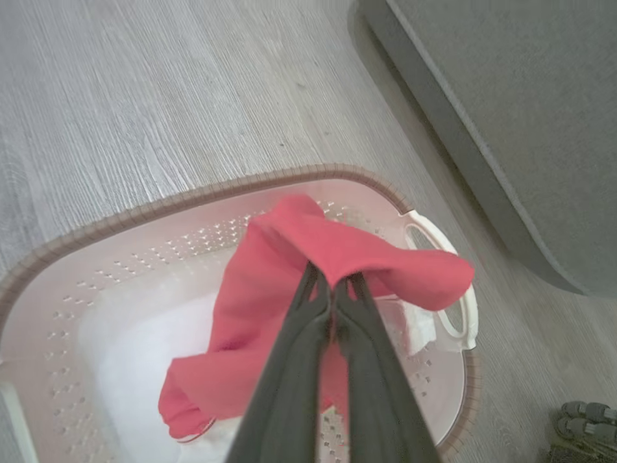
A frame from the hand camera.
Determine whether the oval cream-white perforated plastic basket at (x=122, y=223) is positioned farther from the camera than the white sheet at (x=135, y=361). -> no
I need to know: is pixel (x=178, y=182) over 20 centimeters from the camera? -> yes
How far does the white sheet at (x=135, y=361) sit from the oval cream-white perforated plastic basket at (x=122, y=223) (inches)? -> 5.3 inches
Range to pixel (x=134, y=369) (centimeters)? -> 27.3 centimeters
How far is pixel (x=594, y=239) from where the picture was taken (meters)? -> 0.261 meters
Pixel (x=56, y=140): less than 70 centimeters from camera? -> yes
